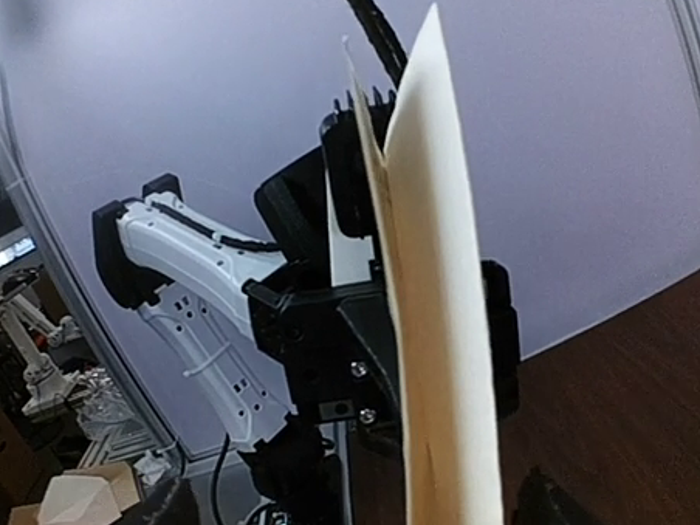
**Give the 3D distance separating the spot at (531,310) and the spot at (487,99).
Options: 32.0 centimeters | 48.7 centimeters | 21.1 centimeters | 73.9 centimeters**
32.0 centimeters

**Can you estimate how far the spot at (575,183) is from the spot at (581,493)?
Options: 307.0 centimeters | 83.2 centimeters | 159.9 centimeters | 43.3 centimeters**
43.3 centimeters

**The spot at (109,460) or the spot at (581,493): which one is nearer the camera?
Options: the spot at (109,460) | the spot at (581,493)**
the spot at (581,493)

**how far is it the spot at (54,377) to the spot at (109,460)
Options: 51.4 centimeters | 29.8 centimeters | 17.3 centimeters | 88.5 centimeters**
51.4 centimeters

